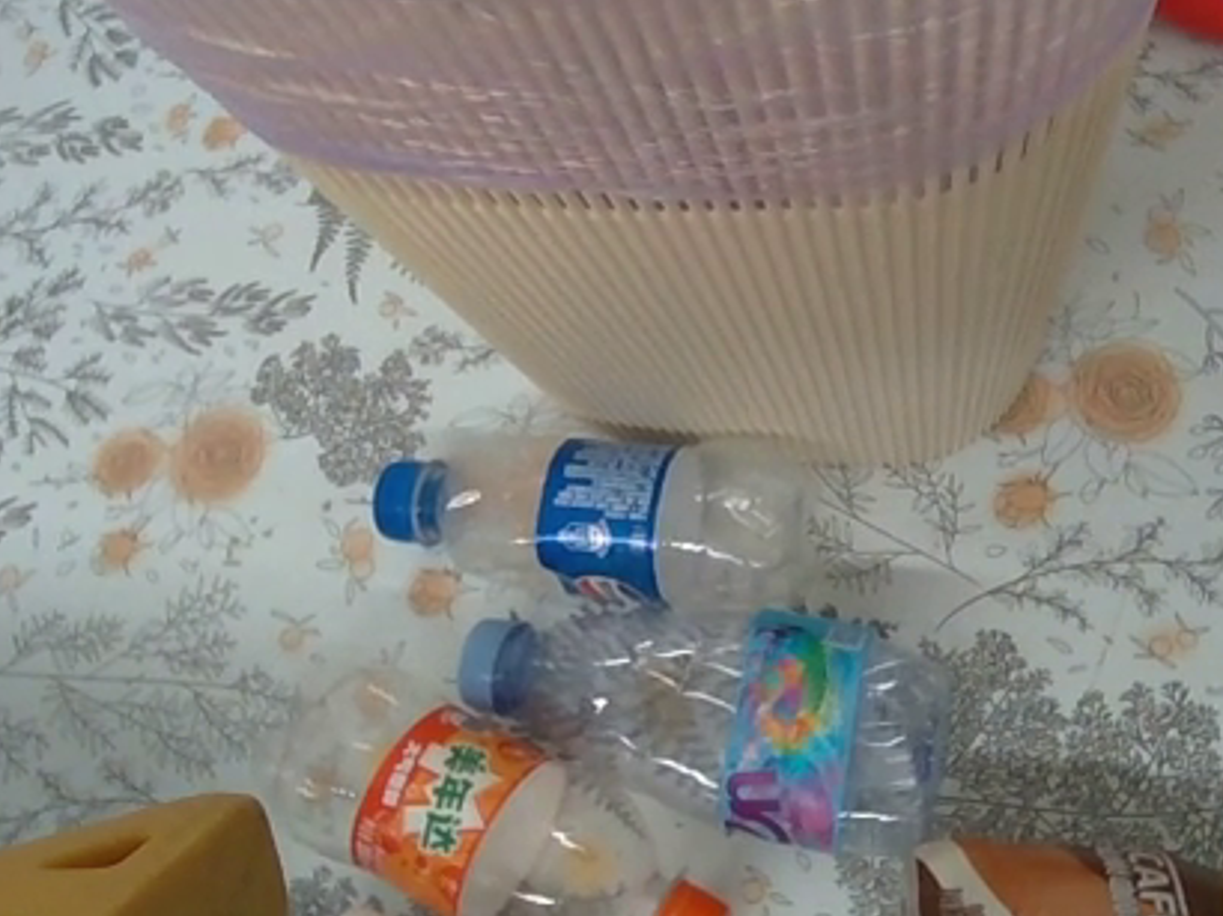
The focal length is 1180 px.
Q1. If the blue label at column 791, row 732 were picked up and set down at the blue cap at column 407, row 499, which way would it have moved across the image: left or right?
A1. left

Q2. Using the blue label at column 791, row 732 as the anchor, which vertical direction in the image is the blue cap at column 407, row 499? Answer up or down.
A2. up

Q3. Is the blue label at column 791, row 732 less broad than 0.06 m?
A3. yep

